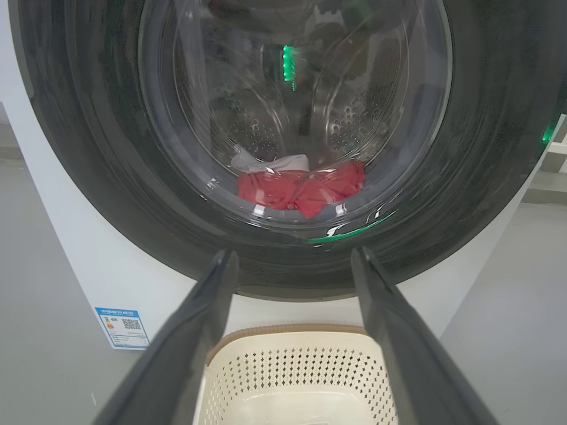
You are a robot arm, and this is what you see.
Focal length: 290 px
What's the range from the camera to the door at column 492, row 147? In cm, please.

28.4 centimeters

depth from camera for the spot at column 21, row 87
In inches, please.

11.2 inches

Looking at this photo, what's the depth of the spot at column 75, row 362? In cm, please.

48.2 centimeters

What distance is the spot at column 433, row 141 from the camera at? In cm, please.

31.7 centimeters

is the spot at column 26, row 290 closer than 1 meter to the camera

yes

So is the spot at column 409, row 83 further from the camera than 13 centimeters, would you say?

yes

